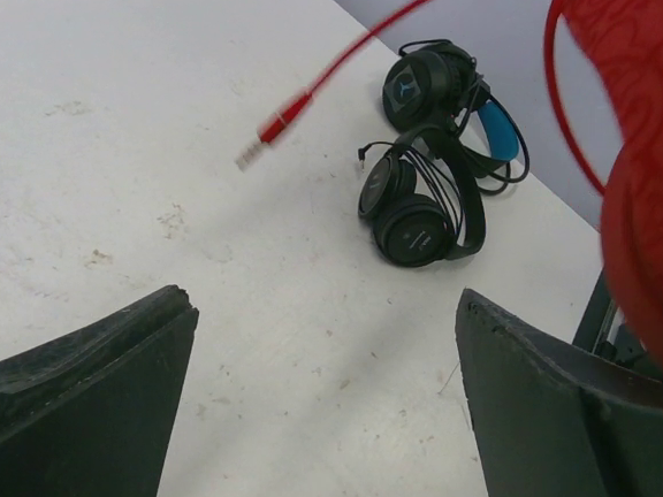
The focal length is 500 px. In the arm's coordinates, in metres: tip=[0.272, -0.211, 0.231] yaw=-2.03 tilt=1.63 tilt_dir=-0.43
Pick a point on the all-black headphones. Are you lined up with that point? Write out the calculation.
All-black headphones: at (416, 221)
Going straight down, the gripper lands at: (170, 493)
Gap right in the image ~ 0.156 m
Gap up in the image ~ 0.240 m
Image right, in the arm's axes = (cos(yaw), sin(yaw)) = (cos(-2.03), sin(-2.03)) = (-0.443, -0.896)
Image up, in the arm's axes = (-sin(yaw), cos(yaw)) = (0.896, -0.443)
Move = gap right * image right + gap up * image up = 0.156 * (-0.443, -0.896) + 0.240 * (0.896, -0.443) = (0.146, -0.246) m
Target = tip + move = (0.272, -0.211) + (0.146, -0.246) = (0.418, -0.457) m
Distance to move = sqrt(0.146**2 + (-0.246)**2) = 0.286 m
Lined up (within 0.02 m)? 0.286 >= 0.02, so no
